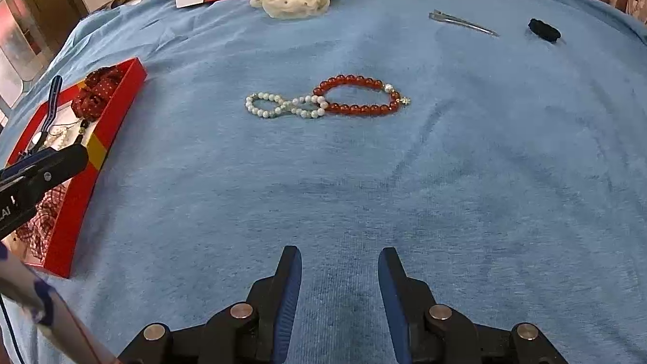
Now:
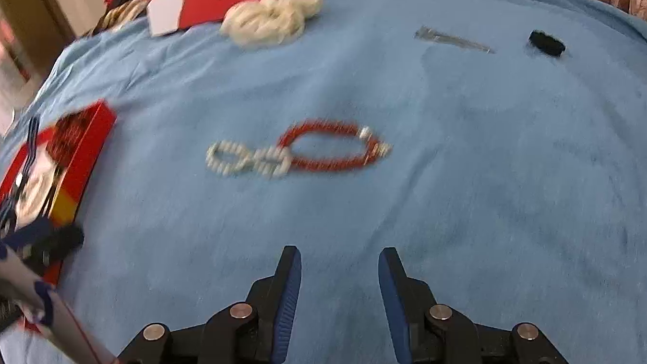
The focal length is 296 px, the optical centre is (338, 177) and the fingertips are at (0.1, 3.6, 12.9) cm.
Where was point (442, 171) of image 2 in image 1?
[453, 121]
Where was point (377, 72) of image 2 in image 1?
[397, 44]
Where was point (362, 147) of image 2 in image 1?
[387, 98]
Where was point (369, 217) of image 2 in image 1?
[394, 151]
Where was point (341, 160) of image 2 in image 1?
[369, 107]
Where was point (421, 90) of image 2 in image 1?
[435, 59]
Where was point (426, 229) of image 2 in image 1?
[441, 163]
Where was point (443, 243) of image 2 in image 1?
[455, 173]
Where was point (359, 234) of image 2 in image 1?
[386, 162]
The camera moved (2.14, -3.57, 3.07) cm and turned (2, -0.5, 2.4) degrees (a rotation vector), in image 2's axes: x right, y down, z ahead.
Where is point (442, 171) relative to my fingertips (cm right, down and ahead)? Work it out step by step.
Match in image 1: (453, 121)
Lens distortion: too large to triangulate
Estimated depth ≈ 17.8 cm
Right of the camera ≈ 6.6 cm
Down from the camera ≈ -0.4 cm
Offset = (right, down, depth) - fingertips = (6.6, -0.4, 17.8) - (0.1, 3.6, 12.9) = (6.5, -4.0, 4.9) cm
Is that point where the fingertips would close? no
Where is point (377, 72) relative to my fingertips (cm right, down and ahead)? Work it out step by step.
Match in image 1: (397, 44)
Lens distortion: too large to triangulate
Estimated depth ≈ 24.2 cm
Right of the camera ≈ 3.4 cm
Down from the camera ≈ -9.0 cm
Offset = (right, down, depth) - fingertips = (3.4, -9.0, 24.2) - (0.1, 3.6, 12.9) = (3.3, -12.6, 11.3) cm
Is that point where the fingertips would close? no
